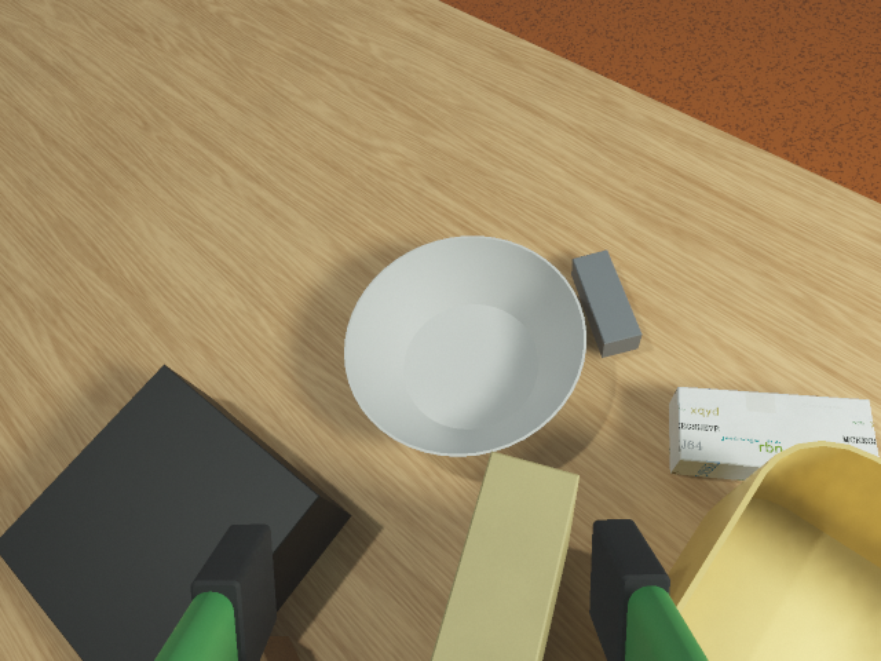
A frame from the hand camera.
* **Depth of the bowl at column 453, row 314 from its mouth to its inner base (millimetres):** 51 millimeters
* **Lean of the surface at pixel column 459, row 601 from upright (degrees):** 90 degrees
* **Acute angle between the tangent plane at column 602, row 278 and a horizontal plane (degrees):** 0 degrees
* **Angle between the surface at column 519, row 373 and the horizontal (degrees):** 0 degrees
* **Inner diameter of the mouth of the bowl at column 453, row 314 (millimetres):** 176 millimeters
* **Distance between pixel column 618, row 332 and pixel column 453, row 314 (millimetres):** 136 millimeters
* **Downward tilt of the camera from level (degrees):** 62 degrees
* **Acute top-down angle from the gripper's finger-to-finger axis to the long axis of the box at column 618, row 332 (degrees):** 79 degrees
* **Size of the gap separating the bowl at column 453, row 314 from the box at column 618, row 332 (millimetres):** 26 millimeters
